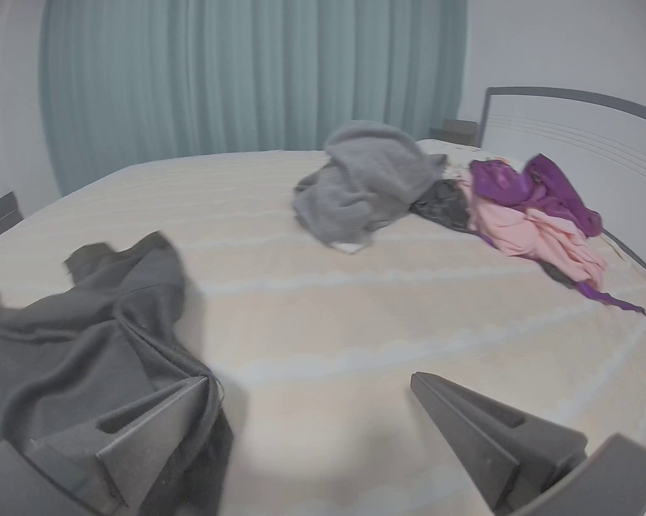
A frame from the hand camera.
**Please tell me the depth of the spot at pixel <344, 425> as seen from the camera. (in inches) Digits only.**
3.6

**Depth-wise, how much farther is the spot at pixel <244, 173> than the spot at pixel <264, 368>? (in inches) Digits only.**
16.6

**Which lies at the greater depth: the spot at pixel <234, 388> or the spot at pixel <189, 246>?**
spot at pixel <189, 246>

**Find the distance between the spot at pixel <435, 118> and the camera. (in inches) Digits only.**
49.7

